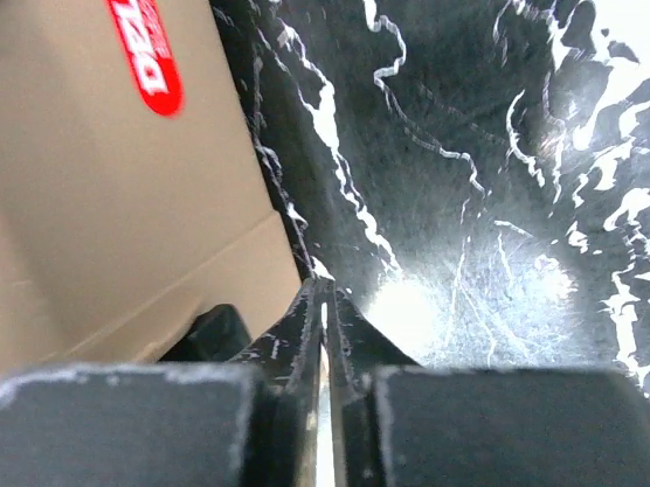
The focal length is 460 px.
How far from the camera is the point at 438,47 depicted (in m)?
0.187

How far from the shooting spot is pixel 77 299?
0.387 ft

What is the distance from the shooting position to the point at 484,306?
0.224 m

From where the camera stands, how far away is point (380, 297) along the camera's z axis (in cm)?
24.3

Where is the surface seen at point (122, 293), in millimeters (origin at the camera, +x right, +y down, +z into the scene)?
(-58, 14, 132)

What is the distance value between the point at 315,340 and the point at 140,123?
0.101 metres

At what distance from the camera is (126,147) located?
0.143 m

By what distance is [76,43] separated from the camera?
13.0 cm

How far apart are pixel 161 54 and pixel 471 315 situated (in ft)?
0.594

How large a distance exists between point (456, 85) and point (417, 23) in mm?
30

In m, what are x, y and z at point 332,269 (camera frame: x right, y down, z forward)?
(0.004, 0.014, 0.248)

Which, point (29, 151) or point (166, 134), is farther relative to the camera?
point (166, 134)

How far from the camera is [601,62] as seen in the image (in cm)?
16.9

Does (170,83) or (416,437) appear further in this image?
(170,83)

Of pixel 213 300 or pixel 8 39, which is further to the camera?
pixel 213 300

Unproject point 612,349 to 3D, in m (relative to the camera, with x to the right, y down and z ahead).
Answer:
(0.133, 0.049, 0.209)

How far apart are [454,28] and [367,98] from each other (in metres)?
0.046

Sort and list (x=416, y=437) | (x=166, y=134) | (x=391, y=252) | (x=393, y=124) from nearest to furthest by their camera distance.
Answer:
1. (x=416, y=437)
2. (x=166, y=134)
3. (x=393, y=124)
4. (x=391, y=252)

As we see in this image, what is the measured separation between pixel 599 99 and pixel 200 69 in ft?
0.528

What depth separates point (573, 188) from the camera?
189 mm

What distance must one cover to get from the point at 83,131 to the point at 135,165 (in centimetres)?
2.0

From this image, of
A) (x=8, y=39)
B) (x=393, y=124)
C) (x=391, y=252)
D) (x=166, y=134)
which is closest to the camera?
(x=8, y=39)

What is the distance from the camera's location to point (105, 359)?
0.404ft
